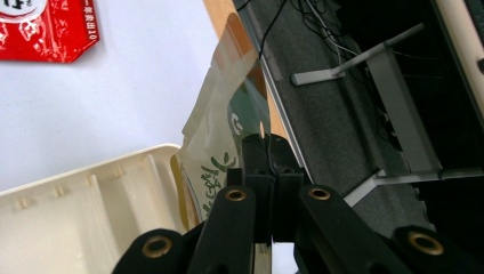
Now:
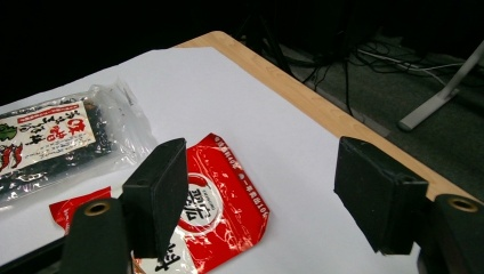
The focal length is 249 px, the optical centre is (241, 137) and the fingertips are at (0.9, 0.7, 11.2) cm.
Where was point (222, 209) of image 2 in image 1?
[41, 11]
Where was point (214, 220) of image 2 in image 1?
[23, 16]
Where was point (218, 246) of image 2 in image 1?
[17, 41]
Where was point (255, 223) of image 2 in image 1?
[77, 44]
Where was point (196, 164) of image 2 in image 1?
out of view
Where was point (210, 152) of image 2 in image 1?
out of view
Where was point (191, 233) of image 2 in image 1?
out of view
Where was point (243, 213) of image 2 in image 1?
[68, 29]
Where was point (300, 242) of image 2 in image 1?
[118, 82]
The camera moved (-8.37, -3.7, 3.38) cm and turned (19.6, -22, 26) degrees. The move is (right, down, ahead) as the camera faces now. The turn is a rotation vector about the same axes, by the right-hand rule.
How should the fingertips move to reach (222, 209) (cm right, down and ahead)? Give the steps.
Match in image 1: (41, 11)
Lens distortion: small
With the camera's turn undone = (41, 11) rotated by (-19.6, 22, -26) degrees = (161, 174)
Disparity in x = 161 − 222 = -61 px
Pixels from centre = 161 − 241 = -80 px
Depth = (focal length × move right − pixels from centre × move ahead) / disparity = (249 × (-8.37) − (-80) × 3.38) / (-61) = (-2084.13 − (-270.4)) / (-61) = -1813.73 / (-61) = 29.7 cm
Right of the camera ≈ -2.4 cm
Down from the camera ≈ 8.7 cm
From the fingertips = (right, down, depth) − fingertips = (-2.4, 8.7, 29.7) − (0.9, 0.7, 11.2) = (-3.3, 8.0, 18.5) cm
Is that point where the fingertips would close? no
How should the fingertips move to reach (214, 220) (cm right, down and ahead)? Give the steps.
Match in image 1: (23, 16)
Lens distortion: small
With the camera's turn undone = (23, 16) rotated by (-19.6, 22, -26) degrees = (152, 183)
Disparity in x = 152 − 214 = -62 px
Pixels from centre = 152 − 241 = -89 px
Depth = (focal length × move right − pixels from centre × move ahead) / disparity = (249 × (-8.37) − (-89) × 3.38) / (-62) = (-2084.13 − (-300.82)) / (-62) = -1783.31 / (-62) = 28.8 cm
Right of the camera ≈ -3.2 cm
Down from the camera ≈ 9.7 cm
From the fingertips = (right, down, depth) − fingertips = (-3.2, 9.7, 28.8) − (0.9, 0.7, 11.2) = (-4.1, 9.0, 17.6) cm
Is that point where the fingertips would close? no
